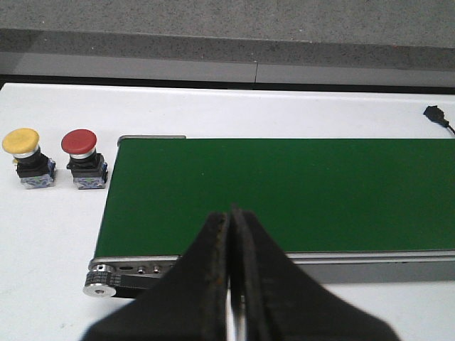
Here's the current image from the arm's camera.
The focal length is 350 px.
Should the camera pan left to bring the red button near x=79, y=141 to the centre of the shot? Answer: yes
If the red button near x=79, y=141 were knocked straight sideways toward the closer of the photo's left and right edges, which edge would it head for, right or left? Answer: left
